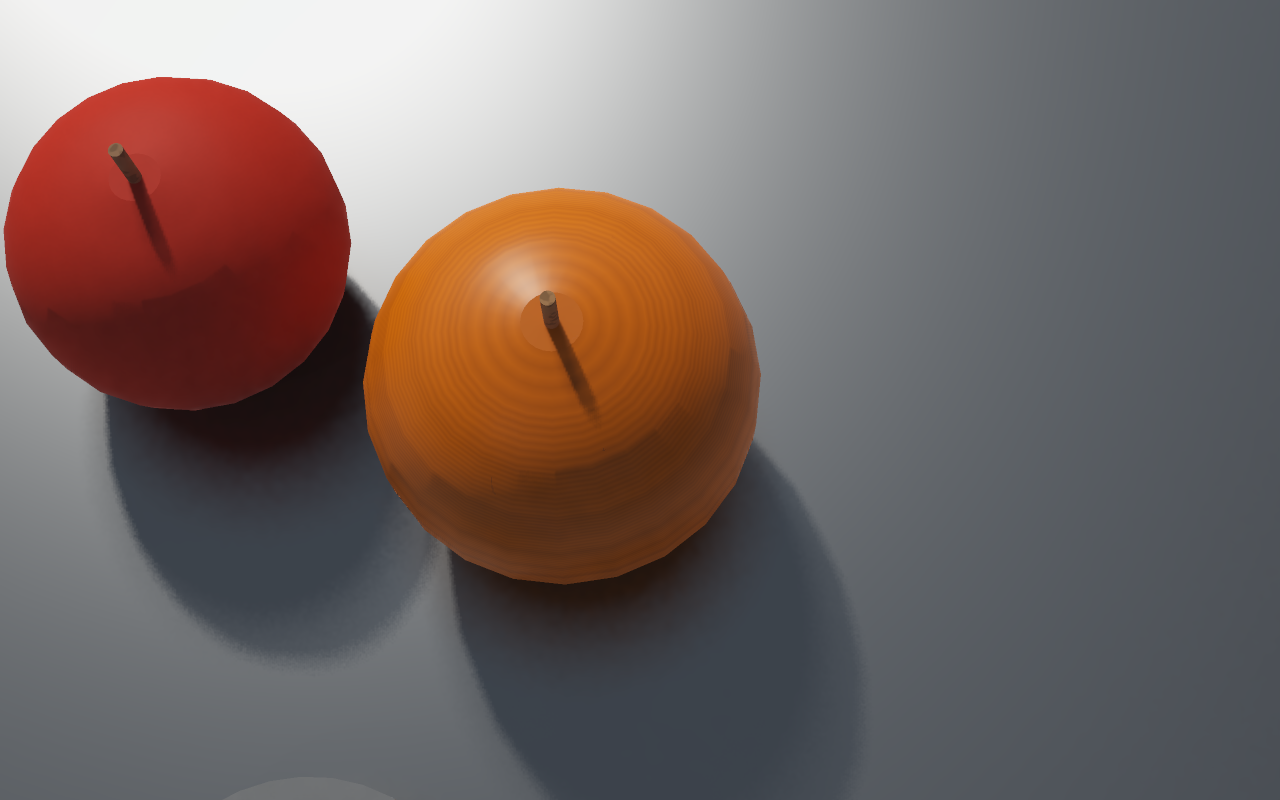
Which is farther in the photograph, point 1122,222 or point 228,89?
point 1122,222

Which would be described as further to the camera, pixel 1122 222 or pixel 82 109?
pixel 1122 222

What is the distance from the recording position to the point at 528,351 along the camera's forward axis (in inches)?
10.01

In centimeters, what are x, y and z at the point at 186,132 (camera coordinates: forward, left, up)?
(27.7, 7.9, 4.7)

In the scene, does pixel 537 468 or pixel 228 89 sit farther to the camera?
pixel 228 89

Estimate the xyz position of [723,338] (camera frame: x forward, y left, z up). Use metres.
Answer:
(0.267, -0.014, 0.010)

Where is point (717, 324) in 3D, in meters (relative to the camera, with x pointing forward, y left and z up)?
(0.267, -0.013, 0.013)

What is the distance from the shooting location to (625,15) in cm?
34.7

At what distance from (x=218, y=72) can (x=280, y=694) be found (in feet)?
0.444

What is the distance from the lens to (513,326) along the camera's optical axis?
256 millimetres

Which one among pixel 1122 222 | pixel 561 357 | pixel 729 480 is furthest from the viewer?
pixel 1122 222

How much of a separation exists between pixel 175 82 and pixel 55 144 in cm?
2.4

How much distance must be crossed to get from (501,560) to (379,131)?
113 millimetres

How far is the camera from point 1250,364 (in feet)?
1.052

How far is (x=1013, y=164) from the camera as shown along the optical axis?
0.335 meters

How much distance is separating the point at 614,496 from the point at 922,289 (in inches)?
3.93

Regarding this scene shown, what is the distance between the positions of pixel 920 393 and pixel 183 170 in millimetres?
147

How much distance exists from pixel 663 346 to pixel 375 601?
88 millimetres

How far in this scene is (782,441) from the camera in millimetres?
317

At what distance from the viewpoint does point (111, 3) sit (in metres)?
0.350

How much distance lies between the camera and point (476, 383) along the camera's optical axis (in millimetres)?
255

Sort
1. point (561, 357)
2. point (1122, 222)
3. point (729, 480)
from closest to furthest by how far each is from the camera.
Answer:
point (561, 357) → point (729, 480) → point (1122, 222)

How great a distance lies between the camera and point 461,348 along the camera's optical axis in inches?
10.10
